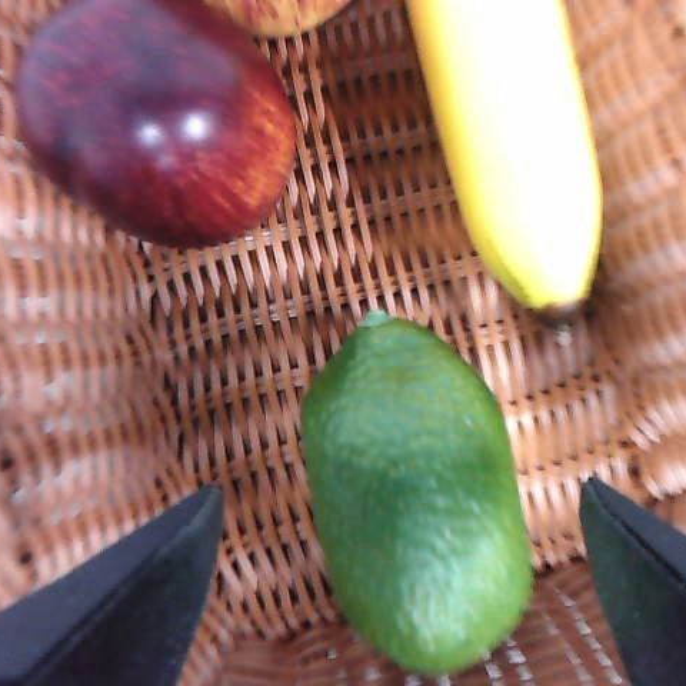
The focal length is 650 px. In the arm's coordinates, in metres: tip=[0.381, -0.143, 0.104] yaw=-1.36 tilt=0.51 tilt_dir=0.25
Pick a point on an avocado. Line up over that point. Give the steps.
Avocado: pixel (415, 492)
Where the gripper would land: (410, 492)
Error right in the picture ≈ 0.001 m
Error up in the picture ≈ 0.000 m
Picture right, in the arm's axes = (cos(yaw), sin(yaw)) = (cos(-1.36), sin(-1.36)) = (0.209, -0.978)
Picture up, in the arm's axes = (-sin(yaw), cos(yaw)) = (0.978, 0.209)
Move = error right × picture right + error up × picture up = 0.001 × (0.209, -0.978) + 0.000 × (0.978, 0.209) = (0.000, -0.001) m
Goal = tip + move = (0.381, -0.143) + (0.000, -0.001) = (0.381, -0.144) m
Distance to move = √(0.000² + (-0.001)²) = 0.001 m
Lined up already (within 0.02 m)? 0.001 < 0.02, so yes
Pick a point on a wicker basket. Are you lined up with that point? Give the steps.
Wicker basket: pixel (678, 358)
Where the gripper would land: (410, 492)
Error right in the picture ≈ 0.071 m
Error up in the picture ≈ 0.032 m
Picture right, in the arm's axes = (cos(yaw), sin(yaw)) = (cos(-1.36), sin(-1.36)) = (0.209, -0.978)
Picture up, in the arm's axes = (-sin(yaw), cos(yaw)) = (0.978, 0.209)
Move = error right × picture right + error up × picture up = 0.071 × (0.209, -0.978) + 0.032 × (0.978, 0.209) = (0.046, -0.063) m
Goal = tip + move = (0.381, -0.143) + (0.046, -0.063) = (0.427, -0.206) m
Distance to move = √(0.046² + (-0.063)²) = 0.078 m
Lined up (within 0.02 m)? 0.078 ≥ 0.02, so no
